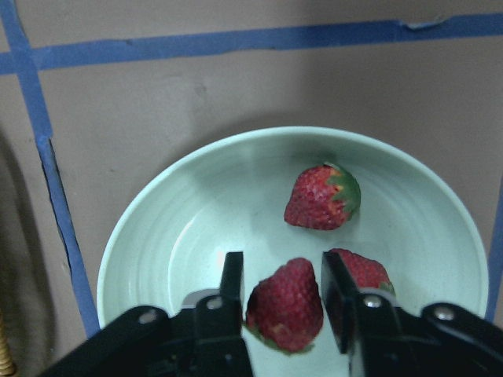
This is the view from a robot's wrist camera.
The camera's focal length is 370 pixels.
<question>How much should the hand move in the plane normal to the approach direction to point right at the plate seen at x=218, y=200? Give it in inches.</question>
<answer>Left by 1.3 inches / up by 1.0 inches.</answer>
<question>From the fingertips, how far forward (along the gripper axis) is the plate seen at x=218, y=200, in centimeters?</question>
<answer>Approx. 3.2 centimeters.</answer>
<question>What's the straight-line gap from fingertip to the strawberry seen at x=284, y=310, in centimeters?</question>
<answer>Approx. 1.5 centimeters.</answer>
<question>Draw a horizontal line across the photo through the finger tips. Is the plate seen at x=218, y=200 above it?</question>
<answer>Yes.</answer>
